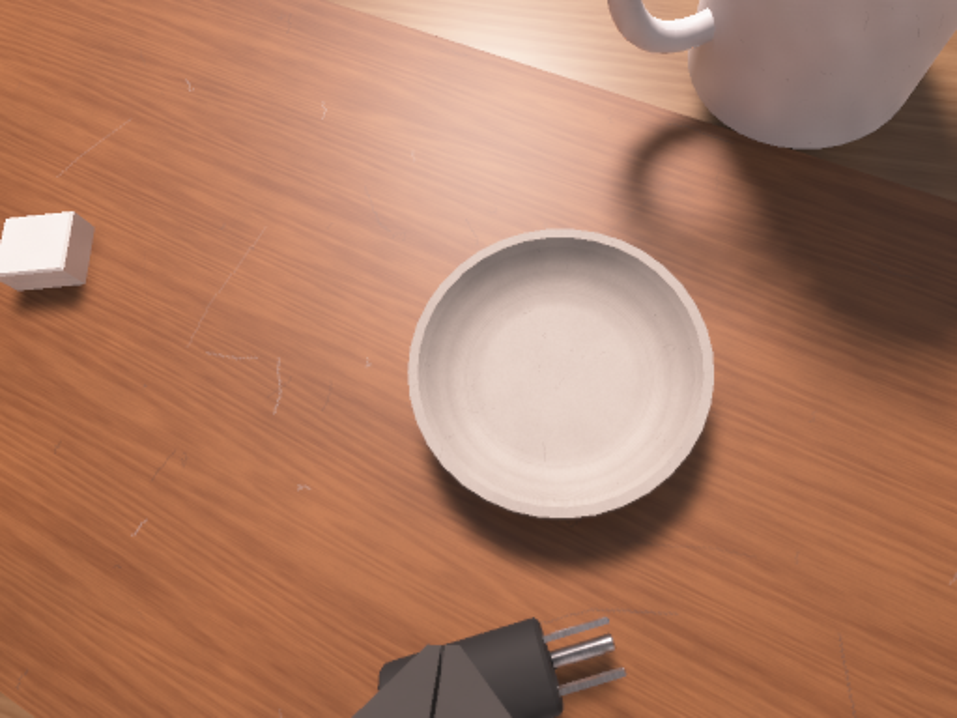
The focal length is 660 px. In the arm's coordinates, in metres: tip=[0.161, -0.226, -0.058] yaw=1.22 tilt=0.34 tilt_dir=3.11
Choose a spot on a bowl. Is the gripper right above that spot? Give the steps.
Bowl: pixel (561, 373)
Where the gripper would land: (447, 670)
Error right in the picture: about 0.032 m
Error up in the picture: about 0.084 m
Picture right, in the arm's axes = (cos(yaw), sin(yaw)) = (cos(1.22), sin(1.22)) = (0.344, 0.939)
Picture up, in the arm's axes = (-sin(yaw), cos(yaw)) = (-0.939, 0.344)
Move = error right * picture right + error up * picture up = 0.032 * (0.344, 0.939) + 0.084 * (-0.939, 0.344) = (-0.068, 0.059) m
Target = tip + move = (0.161, -0.226) + (-0.068, 0.059) = (0.093, -0.167) m
Length of the move = sqrt((-0.068)^2 + 0.059^2) = 0.090 m
Lined up (within 0.02 m)? 0.090 >= 0.02, so no
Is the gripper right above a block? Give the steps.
Block: pixel (45, 251)
Where the gripper would land: (447, 670)
Error right in the picture: about -0.150 m
Error up in the picture: about 0.135 m
Picture right, in the arm's axes = (cos(yaw), sin(yaw)) = (cos(1.22), sin(1.22)) = (0.344, 0.939)
Picture up, in the arm's axes = (-sin(yaw), cos(yaw)) = (-0.939, 0.344)
Move = error right * picture right + error up * picture up = -0.150 * (0.344, 0.939) + 0.135 * (-0.939, 0.344) = (-0.178, -0.094) m
Target = tip + move = (0.161, -0.226) + (-0.178, -0.094) = (-0.017, -0.320) m
Length of the move = sqrt((-0.178)^2 + (-0.094)^2) = 0.201 m
Lined up (within 0.02 m)? 0.201 >= 0.02, so no
